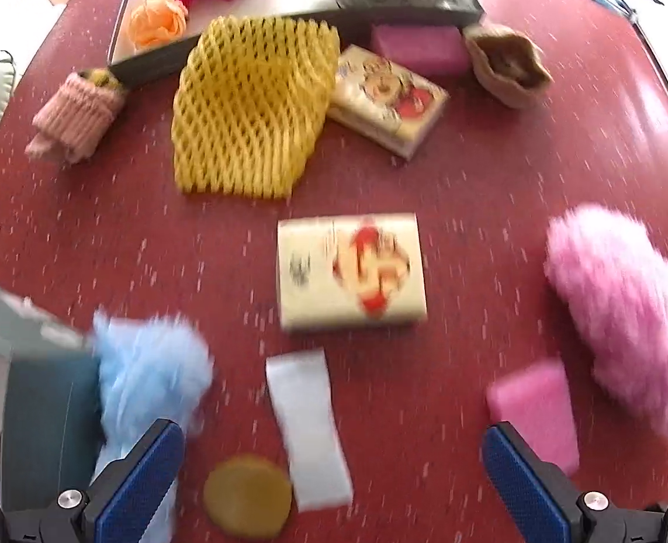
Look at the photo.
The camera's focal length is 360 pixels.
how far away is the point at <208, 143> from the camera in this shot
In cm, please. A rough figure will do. ~20 cm
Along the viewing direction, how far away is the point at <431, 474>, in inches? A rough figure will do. ~7 in
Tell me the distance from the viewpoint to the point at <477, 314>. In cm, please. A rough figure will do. ~20 cm
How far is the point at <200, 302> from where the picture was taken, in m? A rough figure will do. ~0.19 m
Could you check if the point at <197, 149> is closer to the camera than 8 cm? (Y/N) N
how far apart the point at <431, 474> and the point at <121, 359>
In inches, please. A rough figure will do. ~7 in
